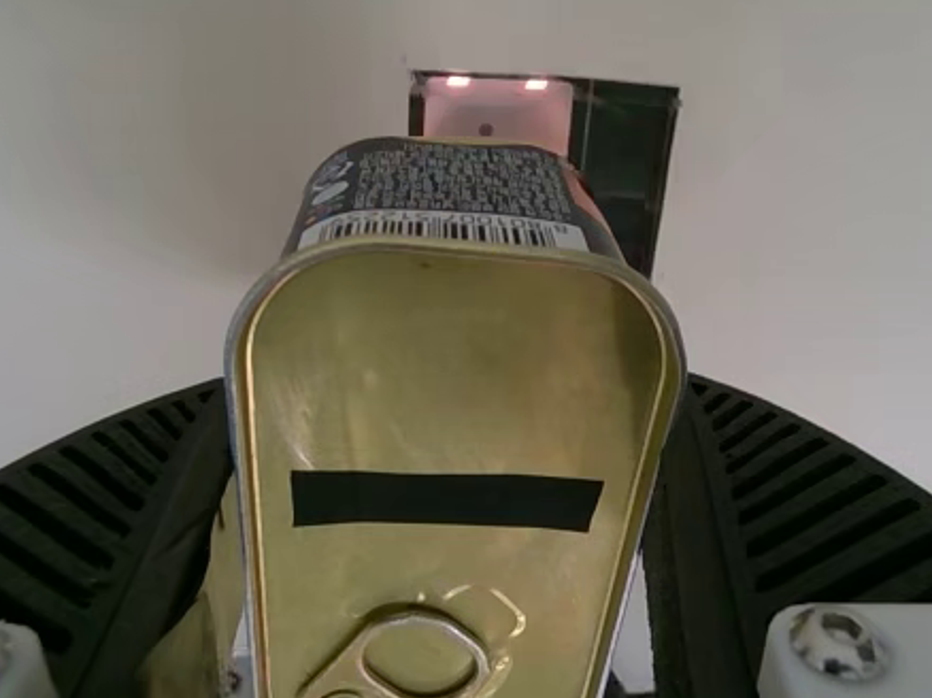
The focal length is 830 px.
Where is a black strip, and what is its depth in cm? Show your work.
Position in the image: (326, 499)
Edge pixels: (294, 498), (596, 503)
Apparent span = sqrt((596 - 294)^2 + (503 - 498)^2) = 302 px
Actual span ≈ 4.0 cm
Distance = focal length * actual span / apparent span = 830 * 4.0 / 302 = 11.0 cm
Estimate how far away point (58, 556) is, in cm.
8.4
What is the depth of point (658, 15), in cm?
20.6
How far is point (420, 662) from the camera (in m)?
0.120
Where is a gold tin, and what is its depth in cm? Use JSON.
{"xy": [454, 405], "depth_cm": 10.6}
